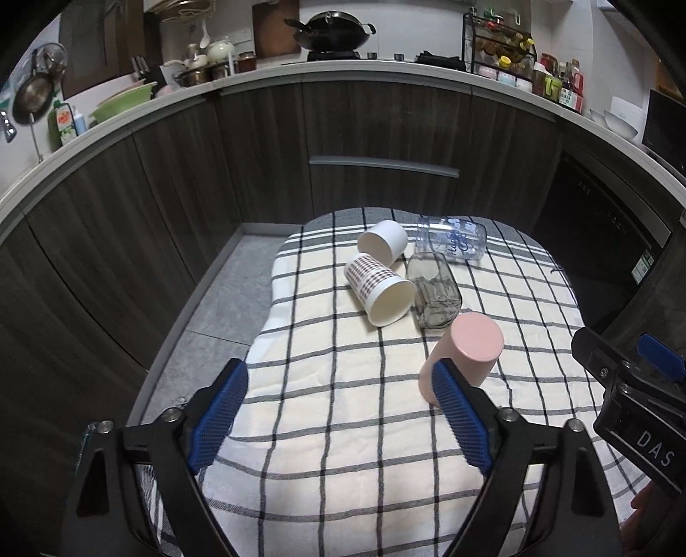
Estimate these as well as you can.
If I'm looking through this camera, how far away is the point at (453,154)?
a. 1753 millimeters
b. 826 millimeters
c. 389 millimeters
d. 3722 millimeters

b

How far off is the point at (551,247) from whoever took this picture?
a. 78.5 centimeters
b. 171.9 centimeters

a

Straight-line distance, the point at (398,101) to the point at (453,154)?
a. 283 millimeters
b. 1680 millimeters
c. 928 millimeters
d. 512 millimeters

a

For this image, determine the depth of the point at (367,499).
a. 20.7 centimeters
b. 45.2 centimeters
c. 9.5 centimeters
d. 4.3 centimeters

a

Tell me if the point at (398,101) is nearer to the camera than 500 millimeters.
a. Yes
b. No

b

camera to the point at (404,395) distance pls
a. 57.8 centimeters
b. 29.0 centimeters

b

